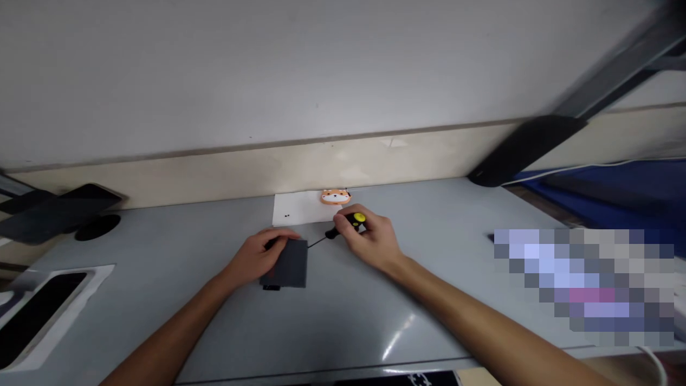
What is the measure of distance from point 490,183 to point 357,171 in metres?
0.338

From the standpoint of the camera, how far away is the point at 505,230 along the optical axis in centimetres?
40.2

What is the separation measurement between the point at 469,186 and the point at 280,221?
48.2 cm

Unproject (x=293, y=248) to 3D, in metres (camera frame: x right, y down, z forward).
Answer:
(-0.091, 0.134, 0.301)

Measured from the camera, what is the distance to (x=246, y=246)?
26.2 centimetres

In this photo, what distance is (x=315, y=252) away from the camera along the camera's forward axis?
31.8 centimetres

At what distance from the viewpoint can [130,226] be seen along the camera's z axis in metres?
0.313

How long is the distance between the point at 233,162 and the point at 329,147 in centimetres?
22.1

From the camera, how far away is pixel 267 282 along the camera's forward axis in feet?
0.842

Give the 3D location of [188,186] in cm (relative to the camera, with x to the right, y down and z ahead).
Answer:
(-39.0, -2.2, 35.4)

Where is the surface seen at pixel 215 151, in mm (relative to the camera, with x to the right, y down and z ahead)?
(-247, -109, 283)

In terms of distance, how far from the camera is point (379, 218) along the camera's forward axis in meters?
0.246

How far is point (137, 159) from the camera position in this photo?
254 millimetres

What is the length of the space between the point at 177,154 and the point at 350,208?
1.180 ft

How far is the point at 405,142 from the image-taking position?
394 mm

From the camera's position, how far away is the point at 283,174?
0.382 meters

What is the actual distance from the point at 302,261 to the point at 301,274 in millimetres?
25

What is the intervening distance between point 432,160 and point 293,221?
1.233ft
